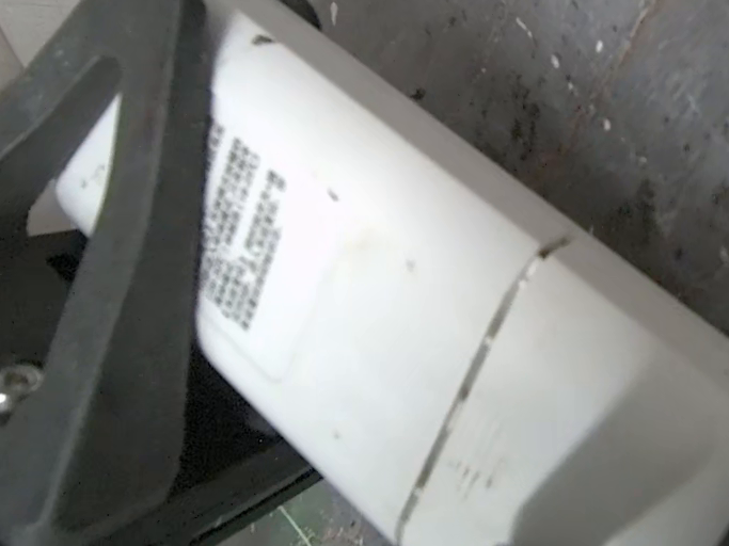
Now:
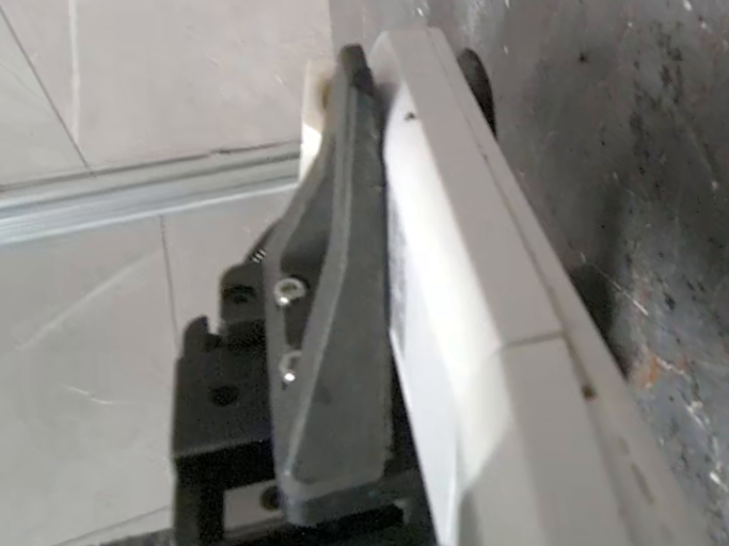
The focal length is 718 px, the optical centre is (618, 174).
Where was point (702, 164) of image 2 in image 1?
hidden
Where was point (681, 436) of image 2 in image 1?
hidden
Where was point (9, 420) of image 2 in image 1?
out of view
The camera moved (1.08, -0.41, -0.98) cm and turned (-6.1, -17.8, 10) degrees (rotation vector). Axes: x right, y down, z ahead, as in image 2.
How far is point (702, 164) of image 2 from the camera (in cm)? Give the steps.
Same point in image 1: hidden, so can't triangulate
Depth ≈ 14.0 cm
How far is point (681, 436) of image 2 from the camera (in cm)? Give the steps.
Same point in image 1: hidden, so can't triangulate
Depth ≈ 16.9 cm
